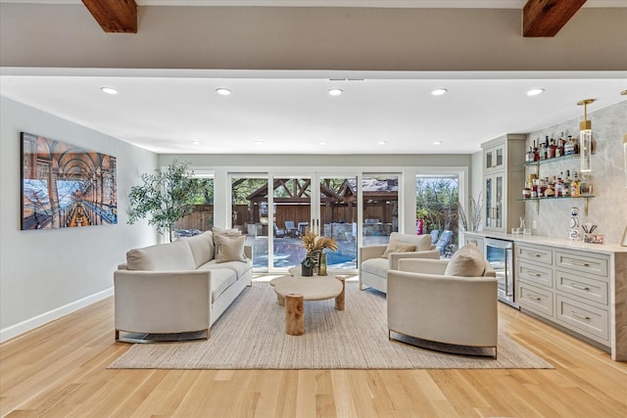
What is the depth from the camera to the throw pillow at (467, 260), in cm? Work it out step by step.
Edge pixels: (446, 266), (486, 266)
Physical size parallel to the image plane ≈ 35.0 cm
Size in pixels = 486 - 446 = 40 px
Focal length ≈ 310 px
Depth = focal length × physical size / size in pixels = 310 × 35.0 / 40 = 271.2 cm
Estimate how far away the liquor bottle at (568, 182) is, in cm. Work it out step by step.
Edge pixels: (567, 169), (567, 195)
Physical size parallel to the image plane ≈ 30.8 cm
Size in pixels = 195 - 169 = 26 px
Depth = focal length × physical size / size in pixels = 310 × 30.8 / 26 = 367.2 cm
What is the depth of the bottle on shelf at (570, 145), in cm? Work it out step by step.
Edge pixels: (570, 135), (570, 155)
Physical size parallel to the image plane ≈ 22.9 cm
Size in pixels = 155 - 135 = 20 px
Depth = focal length × physical size / size in pixels = 310 × 22.9 / 20 = 354.9 cm
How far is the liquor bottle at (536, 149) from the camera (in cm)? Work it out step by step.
Edge pixels: (535, 139), (537, 161)
Physical size parallel to the image plane ≈ 29.5 cm
Size in pixels = √((537 - 535)² + (161 - 139)²) = 22 px
Depth = focal length × physical size / size in pixels = 310 × 29.5 / 22 = 415.7 cm
